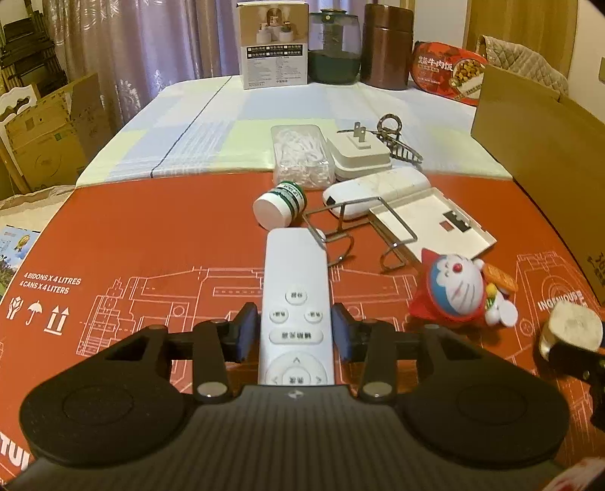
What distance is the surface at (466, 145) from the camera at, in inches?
about 13.6 inches
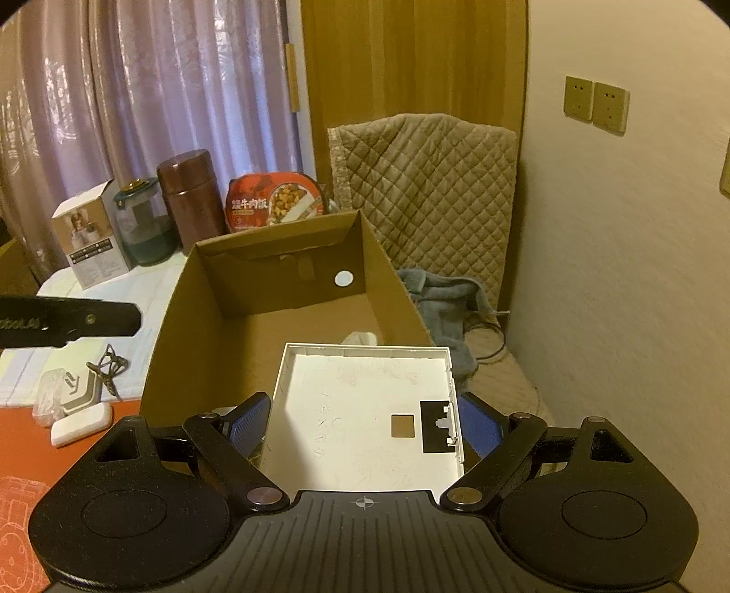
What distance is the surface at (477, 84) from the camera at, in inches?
about 23.2 inches
